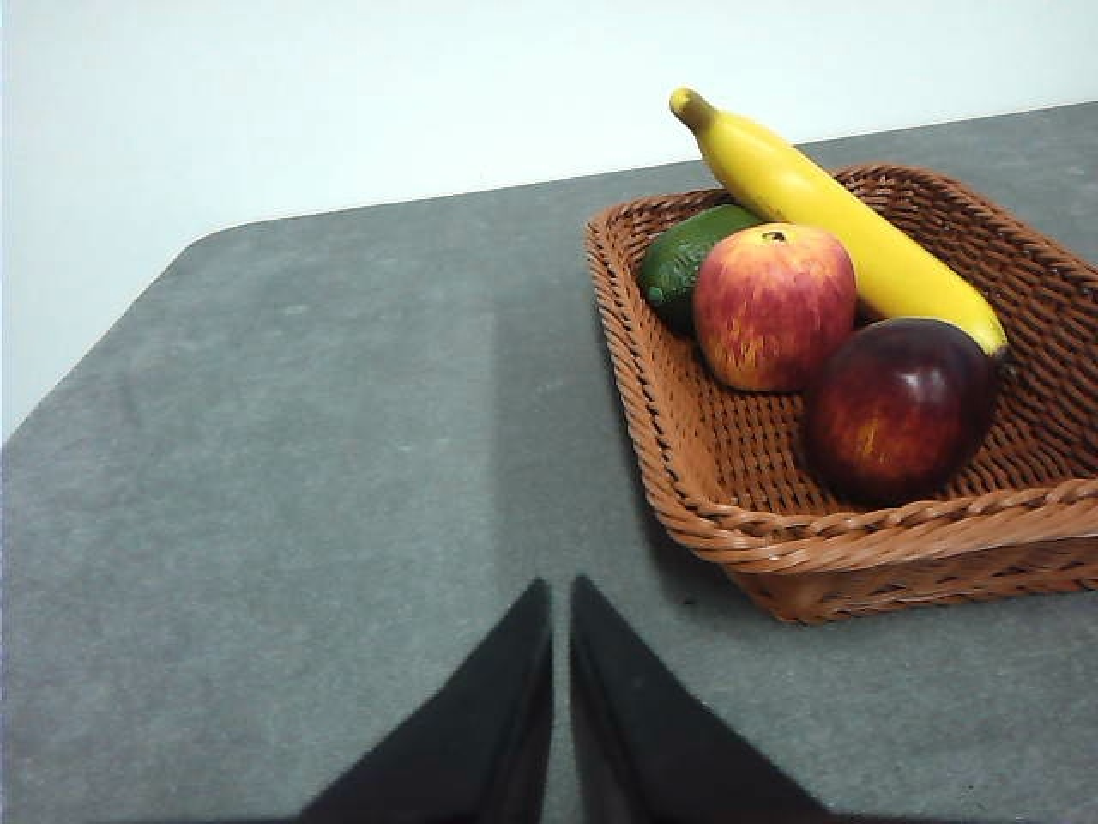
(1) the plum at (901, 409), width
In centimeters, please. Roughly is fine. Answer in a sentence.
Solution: The plum at (901, 409) measures 7 centimeters across.
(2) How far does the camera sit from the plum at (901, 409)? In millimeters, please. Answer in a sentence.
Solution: The z-distance from the camera to the plum at (901, 409) is 253 millimeters.
